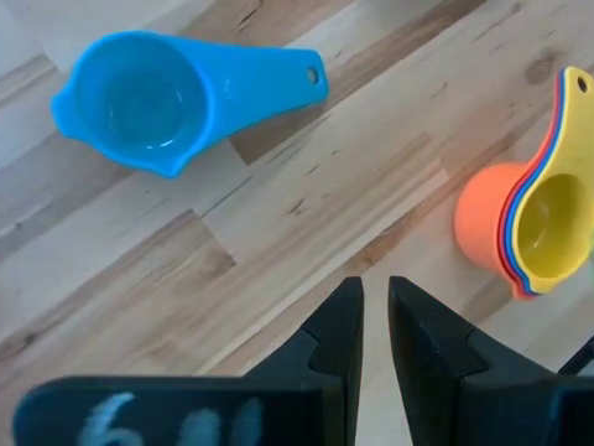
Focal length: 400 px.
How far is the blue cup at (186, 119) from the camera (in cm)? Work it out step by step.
Real size ≈ 6.3 cm
Edges: (181, 171), (195, 39)
Apparent size = sqrt((195 - 181)^2 + (171 - 39)^2) = 133 px
Distance from the camera = focal length * real size / apparent size = 400 * 6.3 / 133 = 18.9 cm
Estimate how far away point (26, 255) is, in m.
0.20
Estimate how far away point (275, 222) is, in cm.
25.0
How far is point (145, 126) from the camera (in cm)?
20.8
